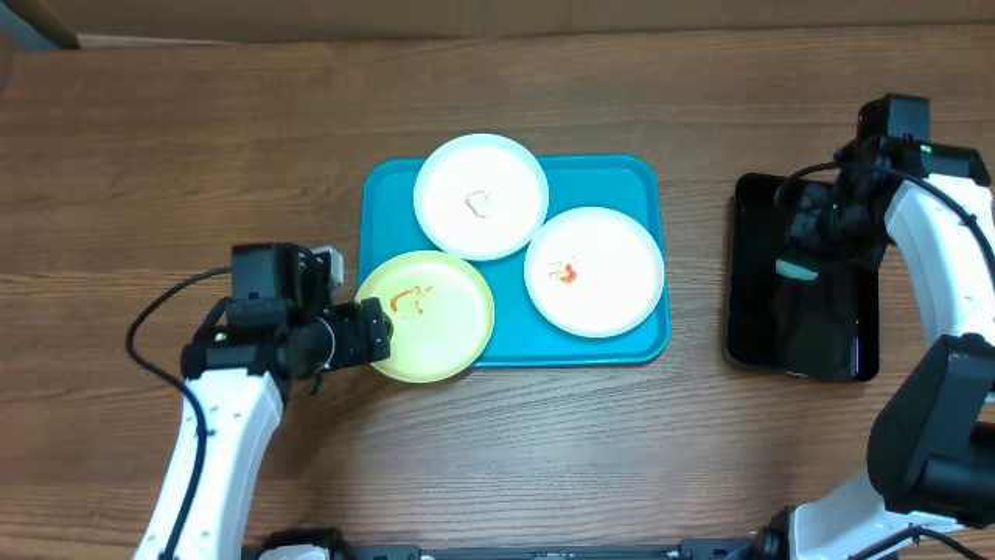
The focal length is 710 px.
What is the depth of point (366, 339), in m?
0.75
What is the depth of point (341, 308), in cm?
73.2
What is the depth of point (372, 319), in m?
0.75
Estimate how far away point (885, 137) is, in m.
0.65
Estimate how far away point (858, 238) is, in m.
0.71
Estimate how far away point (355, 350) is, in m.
0.73
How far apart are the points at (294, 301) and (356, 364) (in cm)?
11.1
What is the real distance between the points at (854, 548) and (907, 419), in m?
0.18
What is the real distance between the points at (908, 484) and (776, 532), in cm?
26.7
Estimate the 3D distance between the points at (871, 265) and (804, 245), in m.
0.07
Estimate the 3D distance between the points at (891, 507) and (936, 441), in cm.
7.3
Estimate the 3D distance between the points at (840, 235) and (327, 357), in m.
0.53
